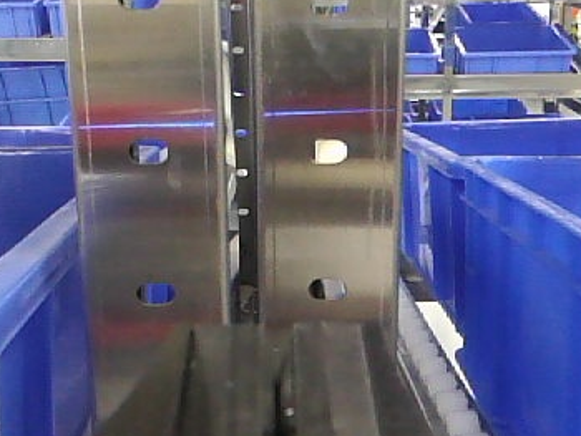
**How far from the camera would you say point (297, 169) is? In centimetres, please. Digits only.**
26.6

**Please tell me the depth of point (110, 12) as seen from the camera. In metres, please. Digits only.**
0.238

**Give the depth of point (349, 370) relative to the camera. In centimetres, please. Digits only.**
10.1

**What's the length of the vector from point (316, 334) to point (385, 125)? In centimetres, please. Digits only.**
16.4

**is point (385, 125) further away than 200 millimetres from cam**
yes

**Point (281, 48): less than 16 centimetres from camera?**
no

